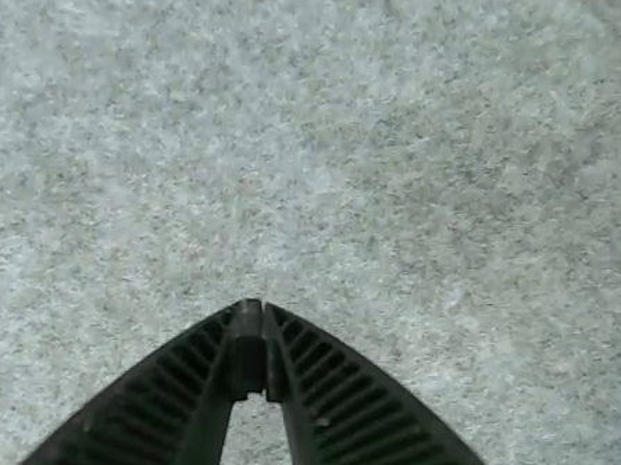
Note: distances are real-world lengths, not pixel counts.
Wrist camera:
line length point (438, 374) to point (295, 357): 4.4 in
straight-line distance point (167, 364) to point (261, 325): 0.8 in
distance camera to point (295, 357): 4.3 in
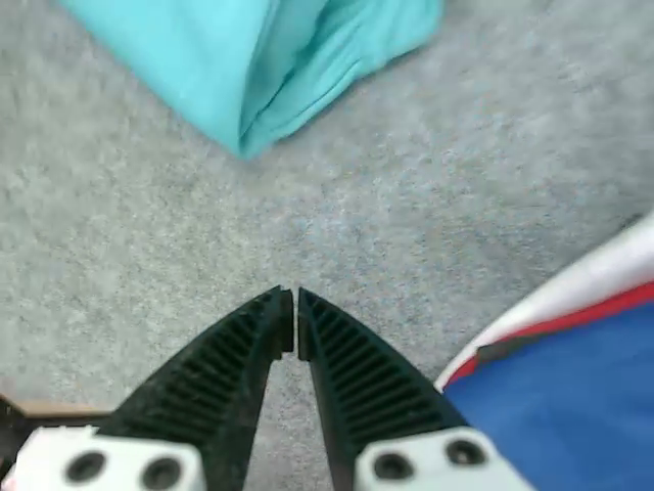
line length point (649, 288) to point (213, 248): 7.2 in
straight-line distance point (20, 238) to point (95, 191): 1.8 in
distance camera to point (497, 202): 7.4 in
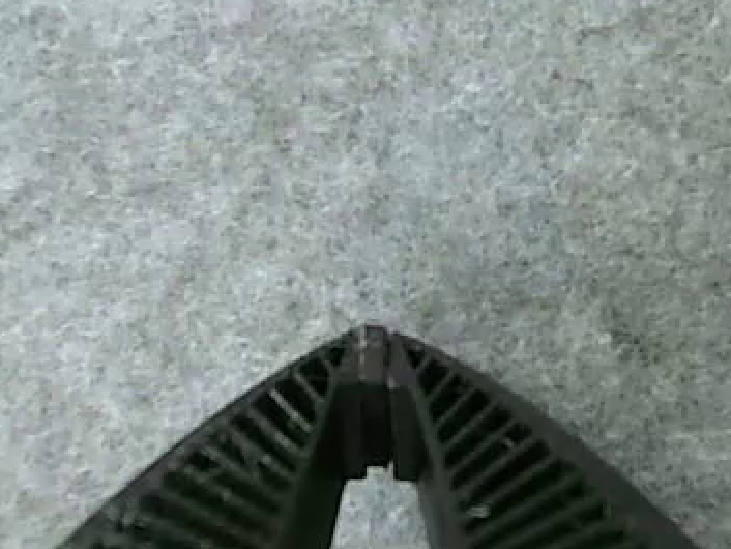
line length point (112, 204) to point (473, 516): 3.0 in
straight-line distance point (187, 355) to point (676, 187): 2.9 in
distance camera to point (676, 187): 4.9 in
